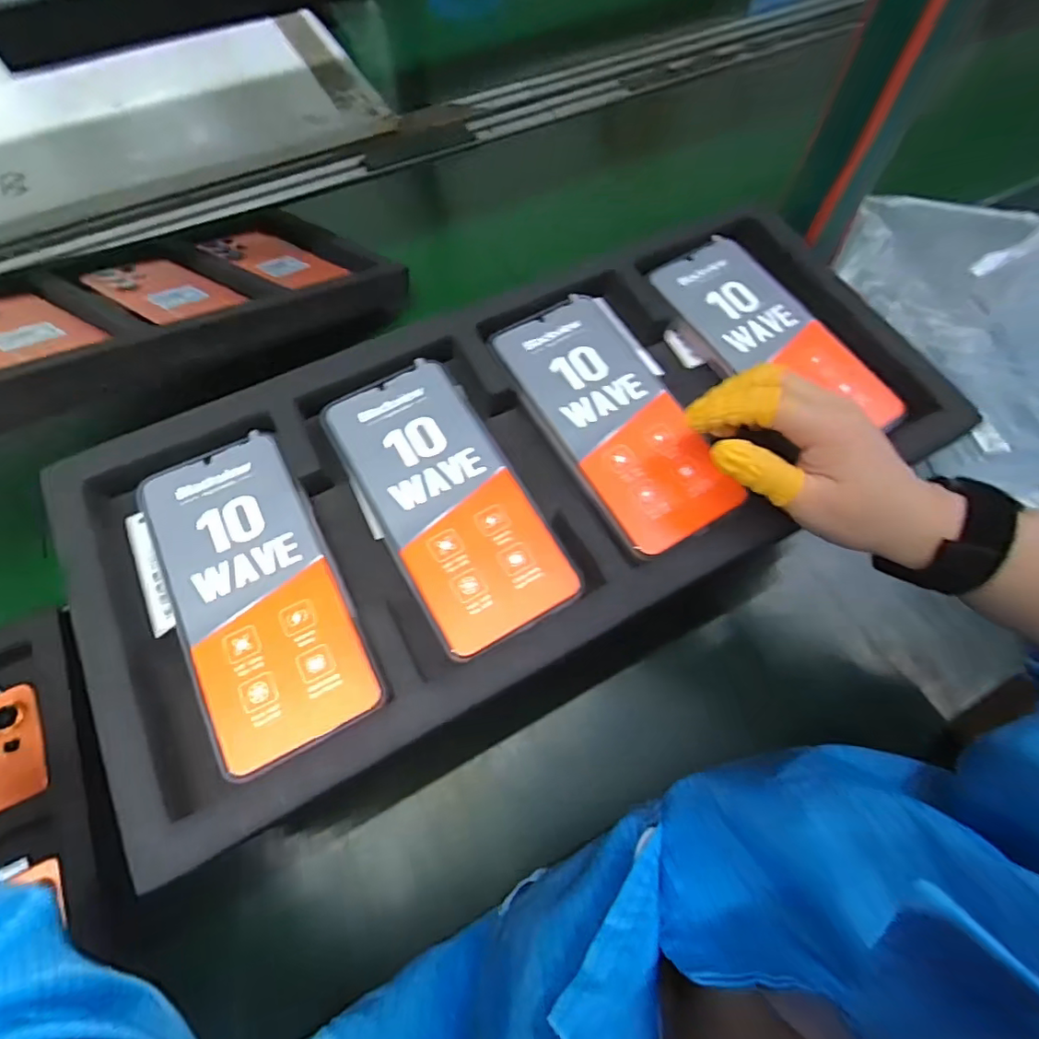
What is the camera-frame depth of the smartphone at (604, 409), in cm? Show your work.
Edge pixels: (543, 313), (696, 533)
Physical size parallel to the image plane ≈ 15.9 cm
Size in the image = √((696 - 543)² + (533 - 313)²) = 268 px
Focal length ≈ 550 px
Depth = focal length × physical size / size in the image = 550 × 15.9 / 268 = 32.6 cm
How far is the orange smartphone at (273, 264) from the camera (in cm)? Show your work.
Edge pixels: (196, 245), (350, 273)
Physical size parallel to the image plane ≈ 15.6 cm
Size in the image = √((350 - 196)² + (273 - 245)²) = 157 px
Depth = focal length × physical size / size in the image = 550 × 15.6 / 157 = 54.6 cm
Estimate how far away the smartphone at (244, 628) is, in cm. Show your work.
Edge pixels: (195, 459), (309, 746)
Physical size parallel to the image plane ≈ 15.7 cm
Size in the image = √((309 - 195)² + (746 - 459)²) = 309 px
Depth = focal length × physical size / size in the image = 550 × 15.7 / 309 = 27.9 cm
